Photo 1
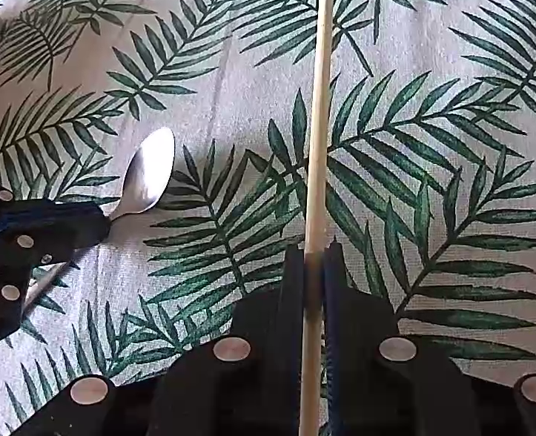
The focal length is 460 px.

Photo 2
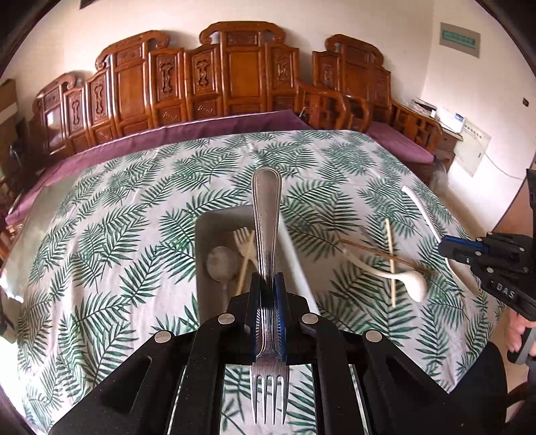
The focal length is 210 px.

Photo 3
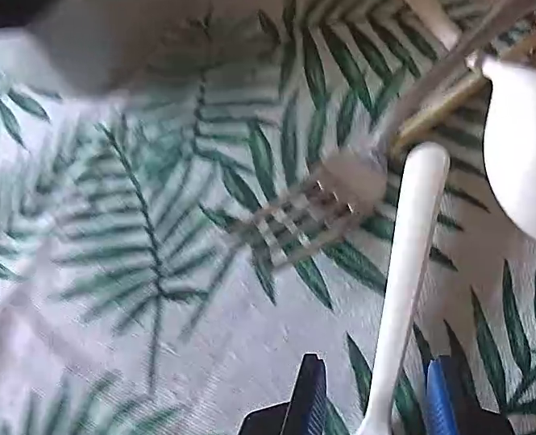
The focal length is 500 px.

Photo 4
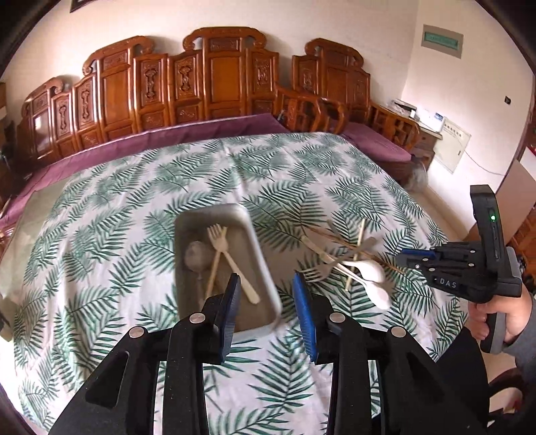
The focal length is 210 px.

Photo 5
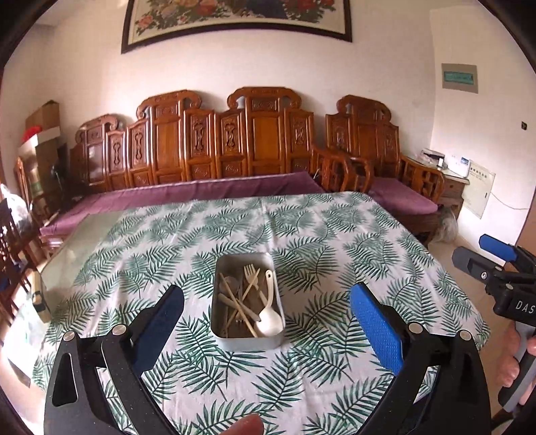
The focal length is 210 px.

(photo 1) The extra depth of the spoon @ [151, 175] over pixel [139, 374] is 3.5 centimetres.
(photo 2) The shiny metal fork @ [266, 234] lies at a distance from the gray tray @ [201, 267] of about 14.2 centimetres.
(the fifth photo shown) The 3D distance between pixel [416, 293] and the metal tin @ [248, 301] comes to 40.4 centimetres.
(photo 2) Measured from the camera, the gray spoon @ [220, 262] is 27.1 centimetres away.
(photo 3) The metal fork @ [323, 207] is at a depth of 16.4 centimetres.
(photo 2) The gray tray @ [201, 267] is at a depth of 24.5 centimetres.
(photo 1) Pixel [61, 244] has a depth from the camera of 18.2 centimetres.
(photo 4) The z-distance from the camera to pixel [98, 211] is 37.2 centimetres.
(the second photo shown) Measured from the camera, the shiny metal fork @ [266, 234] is 13.9 centimetres away.
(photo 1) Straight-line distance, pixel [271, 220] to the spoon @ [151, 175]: 6.5 centimetres.
